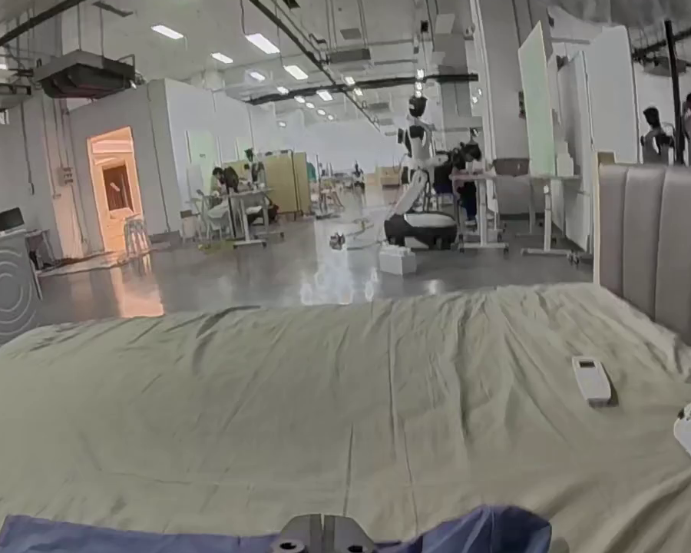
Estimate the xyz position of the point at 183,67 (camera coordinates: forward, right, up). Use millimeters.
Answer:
(7444, -3002, 4084)

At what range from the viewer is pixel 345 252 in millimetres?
4717

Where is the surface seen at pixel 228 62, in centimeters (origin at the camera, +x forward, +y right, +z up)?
(762.1, -217.2, 415.9)

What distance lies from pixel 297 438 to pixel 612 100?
10.067ft

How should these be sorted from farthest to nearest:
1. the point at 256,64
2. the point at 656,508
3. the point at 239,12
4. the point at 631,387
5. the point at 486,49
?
1. the point at 256,64
2. the point at 239,12
3. the point at 486,49
4. the point at 631,387
5. the point at 656,508

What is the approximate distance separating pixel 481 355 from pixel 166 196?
7307 millimetres

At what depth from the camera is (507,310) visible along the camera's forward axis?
1008 millimetres

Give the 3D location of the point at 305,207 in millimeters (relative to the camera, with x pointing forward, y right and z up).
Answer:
(7697, -706, 1230)

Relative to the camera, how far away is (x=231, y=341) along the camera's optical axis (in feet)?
3.247

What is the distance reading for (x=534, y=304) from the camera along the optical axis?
1.032m

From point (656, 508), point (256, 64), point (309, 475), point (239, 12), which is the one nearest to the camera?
point (656, 508)

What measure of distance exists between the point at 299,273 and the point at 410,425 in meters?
3.428

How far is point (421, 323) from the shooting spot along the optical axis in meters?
0.984

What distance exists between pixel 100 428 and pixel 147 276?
187.95 inches

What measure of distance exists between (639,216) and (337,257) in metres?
3.701

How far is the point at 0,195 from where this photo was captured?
244.30 inches

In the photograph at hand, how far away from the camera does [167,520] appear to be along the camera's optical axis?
1.394 ft

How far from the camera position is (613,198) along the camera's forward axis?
0.983 metres

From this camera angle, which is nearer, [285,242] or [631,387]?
[631,387]

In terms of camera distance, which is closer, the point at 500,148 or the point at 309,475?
the point at 309,475

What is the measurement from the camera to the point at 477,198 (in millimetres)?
5352

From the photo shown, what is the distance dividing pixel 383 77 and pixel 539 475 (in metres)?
8.436

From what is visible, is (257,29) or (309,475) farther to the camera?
(257,29)
